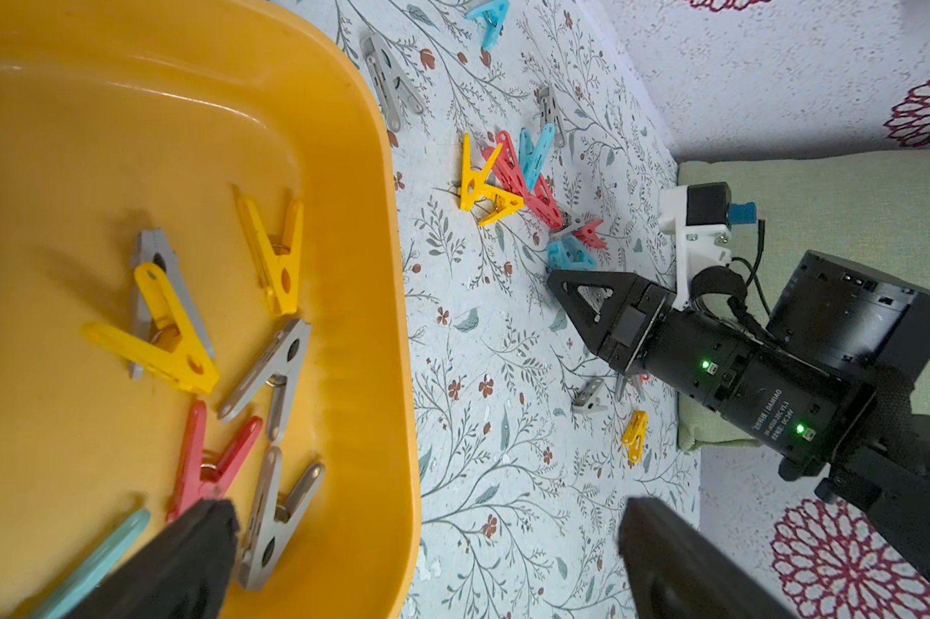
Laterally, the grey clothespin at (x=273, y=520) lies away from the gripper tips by seventy-seven millimetres left.
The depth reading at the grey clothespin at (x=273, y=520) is two hundred three millimetres.
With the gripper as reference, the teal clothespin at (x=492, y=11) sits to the right.
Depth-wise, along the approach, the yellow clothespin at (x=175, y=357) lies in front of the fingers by seventy-six millimetres.
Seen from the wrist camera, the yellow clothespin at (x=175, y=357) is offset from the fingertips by one hundred three millimetres left.
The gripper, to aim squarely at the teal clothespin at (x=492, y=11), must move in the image up.
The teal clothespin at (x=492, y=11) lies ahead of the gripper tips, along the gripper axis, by three hundred sixty-five millimetres.
